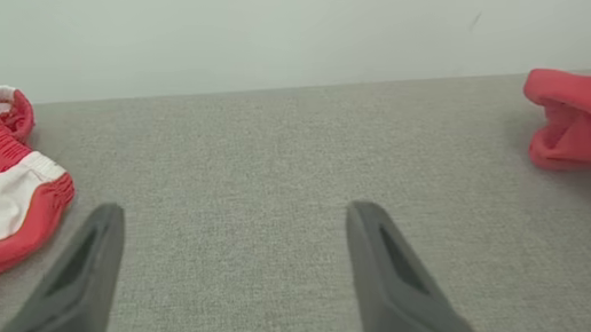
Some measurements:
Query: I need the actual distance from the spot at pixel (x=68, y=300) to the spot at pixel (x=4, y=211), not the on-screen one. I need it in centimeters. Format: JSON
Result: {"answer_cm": 24.1}
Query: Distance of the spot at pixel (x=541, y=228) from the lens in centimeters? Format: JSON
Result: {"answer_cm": 31.0}
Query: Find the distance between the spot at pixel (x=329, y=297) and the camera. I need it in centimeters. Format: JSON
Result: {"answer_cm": 26.5}
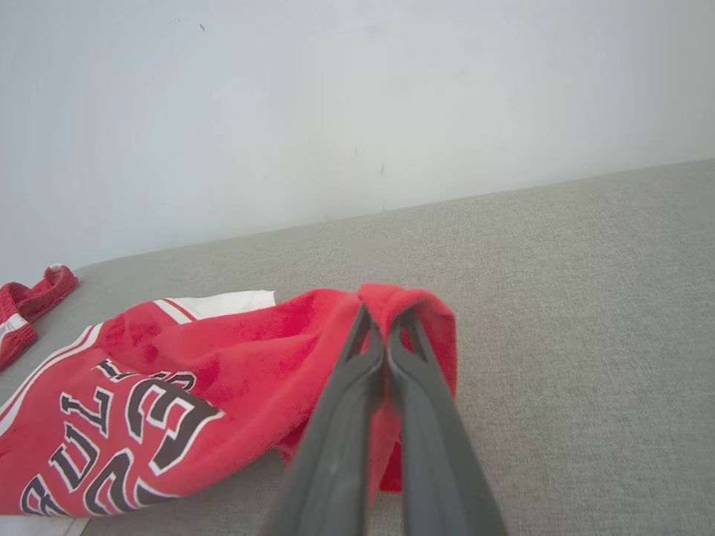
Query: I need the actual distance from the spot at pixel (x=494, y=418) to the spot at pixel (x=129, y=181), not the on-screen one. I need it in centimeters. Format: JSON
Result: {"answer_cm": 75.1}
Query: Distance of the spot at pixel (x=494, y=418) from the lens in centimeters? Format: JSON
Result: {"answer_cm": 20.0}
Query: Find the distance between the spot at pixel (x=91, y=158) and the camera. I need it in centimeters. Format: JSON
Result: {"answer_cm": 70.4}
